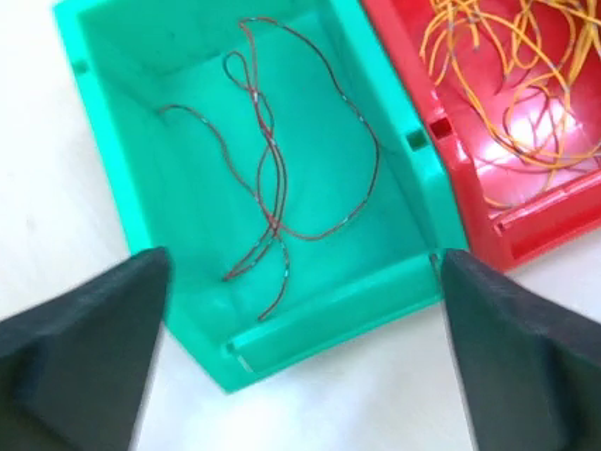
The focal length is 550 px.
Compared with the spot at [72, 400], is the spot at [320, 285] farther from the camera? True or false?
True.
Is the spot at [521, 99] set back farther from the camera than the spot at [145, 199]? True or false?
True.
Let me know the depth of the spot at [210, 300]. I need it in mm.
248 millimeters.
